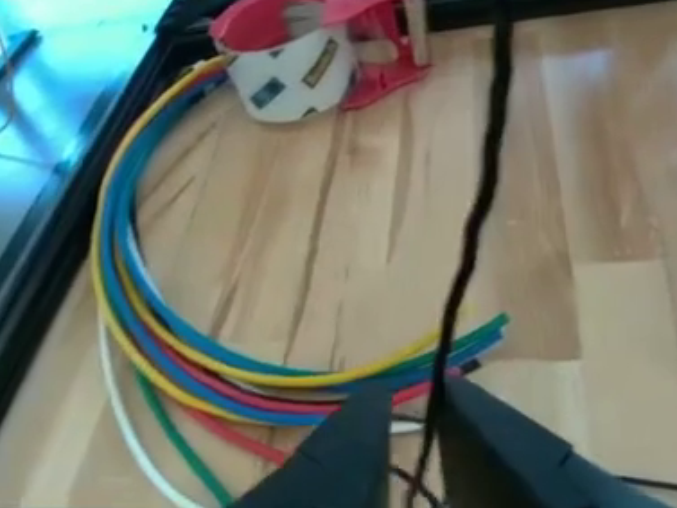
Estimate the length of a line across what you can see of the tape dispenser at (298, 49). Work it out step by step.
Actual size ≈ 12.5 cm
Edge pixels: (229, 56), (425, 38)
Apparent size = √((425 − 229)² + (56 − 38)²) = 197 px
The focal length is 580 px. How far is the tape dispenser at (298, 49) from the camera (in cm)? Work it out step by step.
Depth = focal length × actual size / apparent size = 580 × 12.5 / 197 = 36.8 cm
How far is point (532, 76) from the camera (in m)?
0.364
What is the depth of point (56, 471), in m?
0.262
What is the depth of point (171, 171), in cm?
38.5
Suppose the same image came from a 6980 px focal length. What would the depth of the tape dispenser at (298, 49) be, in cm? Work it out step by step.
Depth = focal length × actual size / apparent size = 6980 × 12.5 / 197 = 442.9 cm
